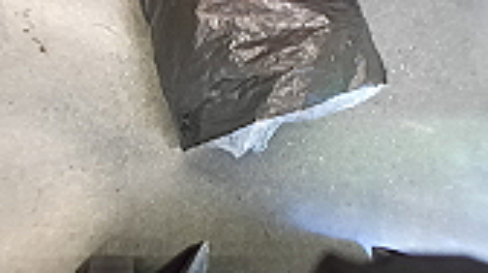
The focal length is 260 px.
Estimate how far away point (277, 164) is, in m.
0.510
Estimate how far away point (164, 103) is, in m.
0.415
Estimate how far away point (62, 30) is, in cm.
36.1
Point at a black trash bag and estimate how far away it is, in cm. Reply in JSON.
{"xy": [259, 59], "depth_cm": 25.2}
